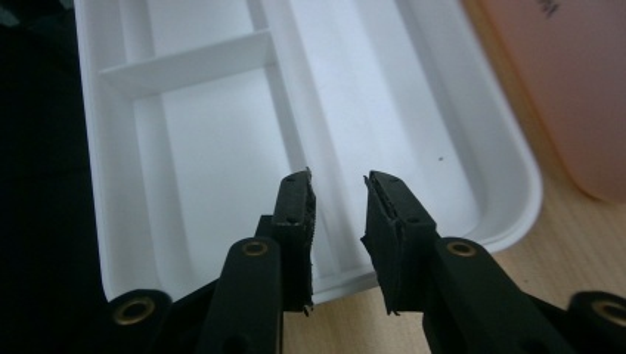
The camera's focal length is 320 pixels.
Report the point-to-point distance between the surface at (194,78) and the surface at (338,241). Answer in metres. Leave out the unit.
0.105
Report the point-to-point distance between the surface at (458,185) and the surface at (526,73). Answer in metres. Leave out the unit.
0.061
Report the point-to-point distance between the surface at (448,161) and the surface at (78,298). Answer in metres. Leave out the unit.
0.174
Give me the depth of the surface at (526,73). Answer in metres. Leave out the unit.
0.146
Estimate how far from the lens the surface at (78,298) is. Answer in metres. Leave out the unit.
0.137
How far off is the surface at (194,78) from whoever took this picture in metres? Leave out the unit.
0.158
